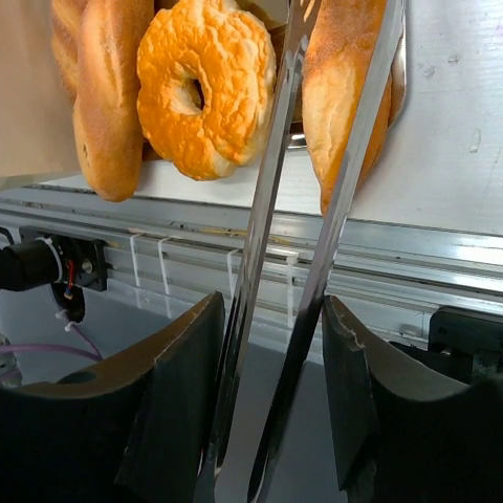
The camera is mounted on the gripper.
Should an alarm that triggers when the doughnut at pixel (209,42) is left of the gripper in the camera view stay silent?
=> no
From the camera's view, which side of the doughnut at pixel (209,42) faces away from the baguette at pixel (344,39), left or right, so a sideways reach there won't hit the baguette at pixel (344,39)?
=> left
